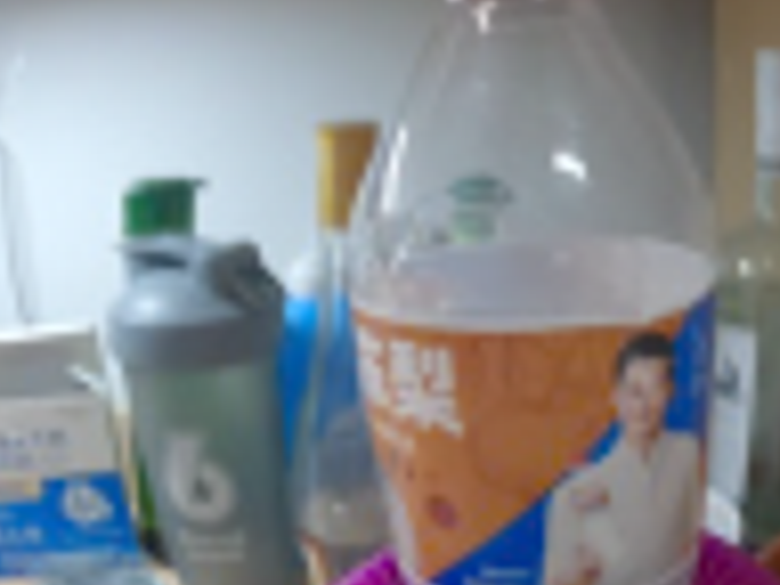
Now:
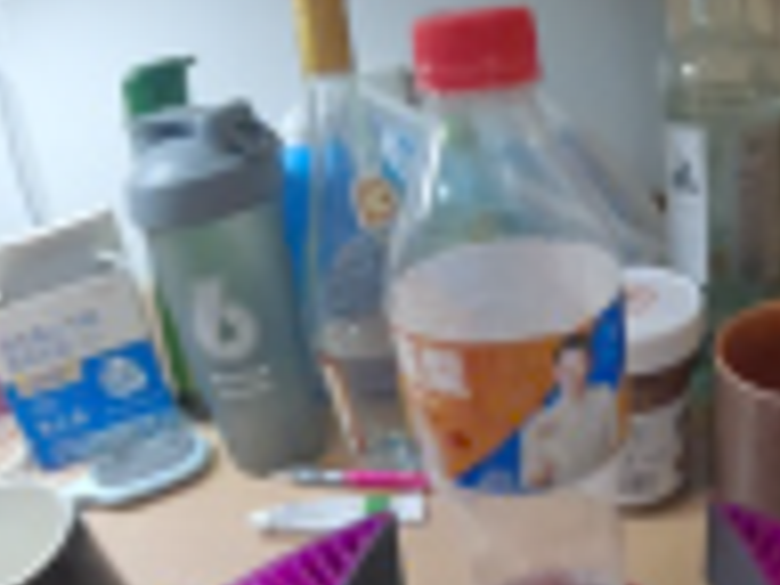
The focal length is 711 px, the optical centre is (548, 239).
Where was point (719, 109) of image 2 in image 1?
[775, 312]
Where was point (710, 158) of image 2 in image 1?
[761, 365]
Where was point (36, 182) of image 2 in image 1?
[28, 273]
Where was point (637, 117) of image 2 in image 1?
hidden
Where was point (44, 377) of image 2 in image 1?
[1, 487]
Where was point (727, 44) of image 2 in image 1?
out of view
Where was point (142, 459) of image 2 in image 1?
out of view
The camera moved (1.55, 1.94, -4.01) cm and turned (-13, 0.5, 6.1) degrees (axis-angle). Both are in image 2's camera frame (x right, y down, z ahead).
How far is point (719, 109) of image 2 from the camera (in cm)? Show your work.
In image 1: (775, 312)
Lens distortion: too large to triangulate
Estimated depth ≈ 37.3 cm
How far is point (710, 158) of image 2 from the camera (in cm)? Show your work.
In image 1: (761, 365)
Lens distortion: too large to triangulate
Estimated depth ≈ 38.0 cm
